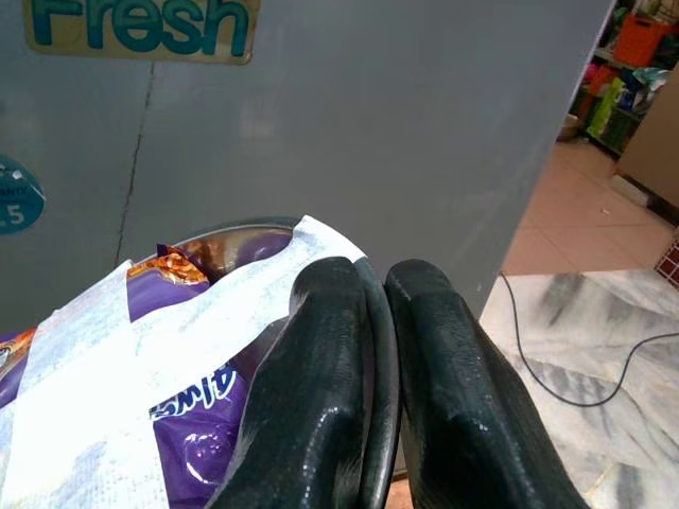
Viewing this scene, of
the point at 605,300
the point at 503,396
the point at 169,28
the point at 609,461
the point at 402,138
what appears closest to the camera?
the point at 503,396

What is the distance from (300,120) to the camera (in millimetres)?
259

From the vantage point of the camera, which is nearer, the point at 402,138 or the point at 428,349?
the point at 428,349

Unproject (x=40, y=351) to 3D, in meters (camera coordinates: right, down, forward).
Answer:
(-0.097, 0.033, 0.139)

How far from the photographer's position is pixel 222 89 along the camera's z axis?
0.778ft

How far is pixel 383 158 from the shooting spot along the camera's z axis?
0.289 meters

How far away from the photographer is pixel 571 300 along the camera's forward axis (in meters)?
1.309

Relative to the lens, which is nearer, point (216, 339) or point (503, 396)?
point (503, 396)

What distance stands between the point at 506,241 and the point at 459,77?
16.5 centimetres

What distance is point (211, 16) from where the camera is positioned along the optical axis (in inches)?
8.38

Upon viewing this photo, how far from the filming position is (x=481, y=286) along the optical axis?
1.333 ft

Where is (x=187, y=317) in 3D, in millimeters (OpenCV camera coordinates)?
(-44, 20, 127)

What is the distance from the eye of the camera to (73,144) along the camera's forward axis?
0.785 feet

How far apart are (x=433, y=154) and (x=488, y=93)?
0.052m

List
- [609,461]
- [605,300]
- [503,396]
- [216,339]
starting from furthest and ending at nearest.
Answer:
[605,300] > [609,461] > [216,339] > [503,396]

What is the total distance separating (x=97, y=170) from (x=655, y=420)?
1261 mm

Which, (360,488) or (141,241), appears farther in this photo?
(141,241)

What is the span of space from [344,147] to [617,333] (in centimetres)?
127.9

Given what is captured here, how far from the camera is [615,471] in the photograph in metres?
0.902

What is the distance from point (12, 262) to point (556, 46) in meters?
0.382

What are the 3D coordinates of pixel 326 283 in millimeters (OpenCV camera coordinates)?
(-2, 6, 82)

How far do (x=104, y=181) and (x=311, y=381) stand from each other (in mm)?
247

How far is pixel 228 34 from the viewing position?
220 millimetres
